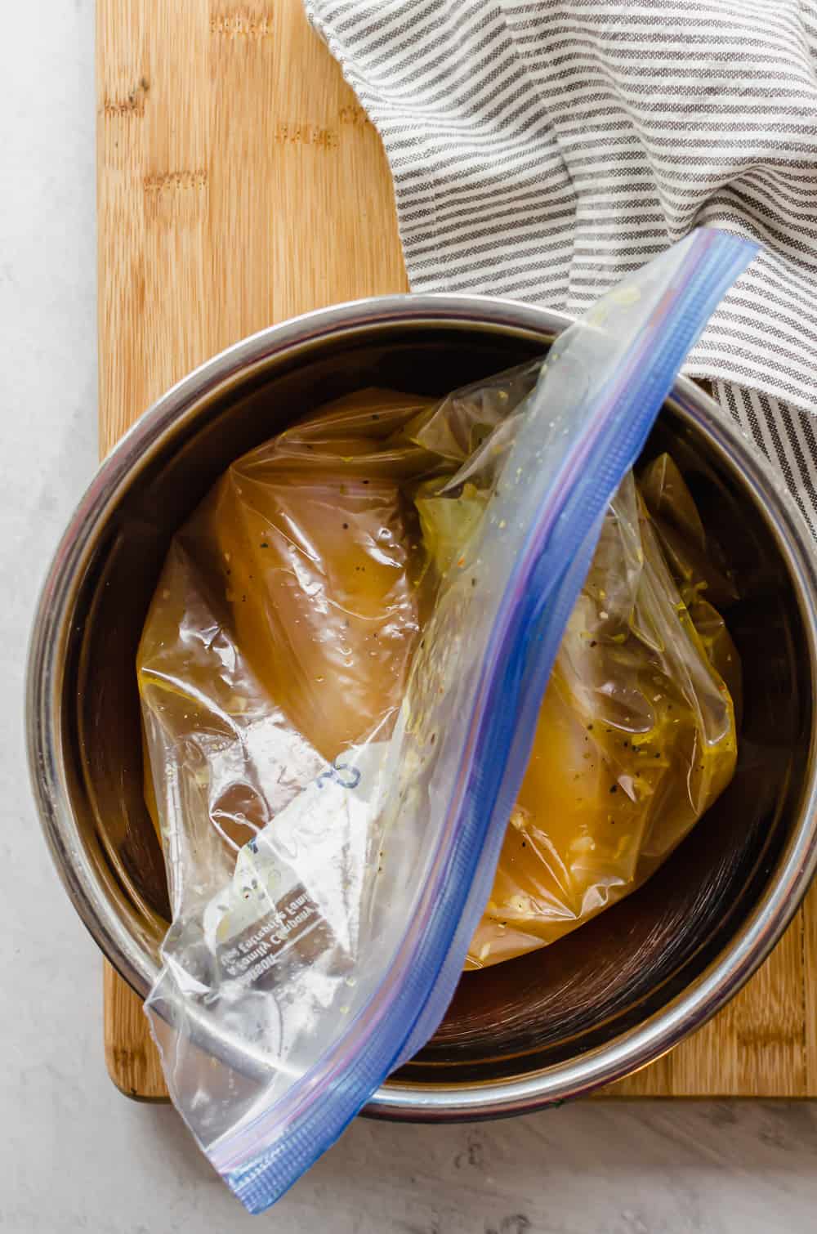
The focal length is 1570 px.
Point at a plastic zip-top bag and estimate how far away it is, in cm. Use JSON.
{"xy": [412, 726], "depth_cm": 41.9}
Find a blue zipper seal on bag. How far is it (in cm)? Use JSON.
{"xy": [491, 740], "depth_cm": 35.5}
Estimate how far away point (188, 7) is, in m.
0.503
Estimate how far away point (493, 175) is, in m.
0.477
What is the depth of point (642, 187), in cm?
47.0
